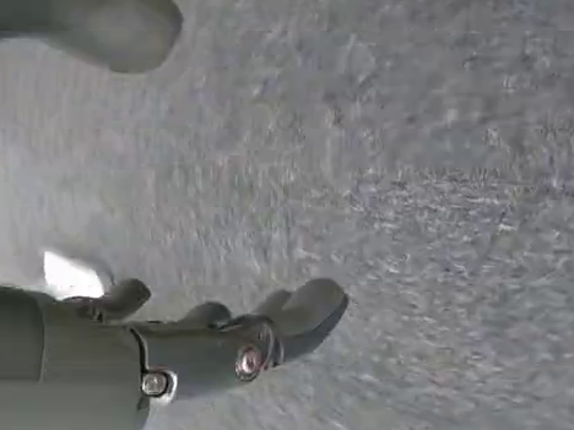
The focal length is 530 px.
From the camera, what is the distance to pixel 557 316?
615mm

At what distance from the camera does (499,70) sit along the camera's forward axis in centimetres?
59.0

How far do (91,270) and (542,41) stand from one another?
0.99 m

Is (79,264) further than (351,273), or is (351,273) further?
(79,264)

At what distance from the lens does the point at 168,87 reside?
0.89 meters

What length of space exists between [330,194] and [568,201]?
27.9 centimetres

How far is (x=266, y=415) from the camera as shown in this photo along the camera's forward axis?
95.5 cm

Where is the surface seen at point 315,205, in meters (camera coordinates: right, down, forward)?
(0.037, -0.013, 0.772)

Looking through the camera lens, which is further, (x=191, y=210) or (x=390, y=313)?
(x=191, y=210)

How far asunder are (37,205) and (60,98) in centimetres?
33.8

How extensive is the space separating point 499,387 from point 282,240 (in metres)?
0.35

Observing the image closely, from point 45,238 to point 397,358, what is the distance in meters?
0.97

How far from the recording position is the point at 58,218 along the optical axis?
4.082ft

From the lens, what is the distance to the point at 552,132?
1.885 feet

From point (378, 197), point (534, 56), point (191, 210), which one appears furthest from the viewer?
point (191, 210)

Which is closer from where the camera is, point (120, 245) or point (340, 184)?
point (340, 184)

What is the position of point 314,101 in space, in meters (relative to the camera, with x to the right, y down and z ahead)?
(0.033, -0.150, 0.729)

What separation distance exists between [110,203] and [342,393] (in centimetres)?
60.5

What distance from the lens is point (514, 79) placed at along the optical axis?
0.58 m

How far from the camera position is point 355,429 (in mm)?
836

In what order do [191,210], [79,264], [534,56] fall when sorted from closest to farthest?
[534,56] → [191,210] → [79,264]

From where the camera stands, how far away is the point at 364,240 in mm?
738

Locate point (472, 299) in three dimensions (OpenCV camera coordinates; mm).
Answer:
(216, 102, 666)
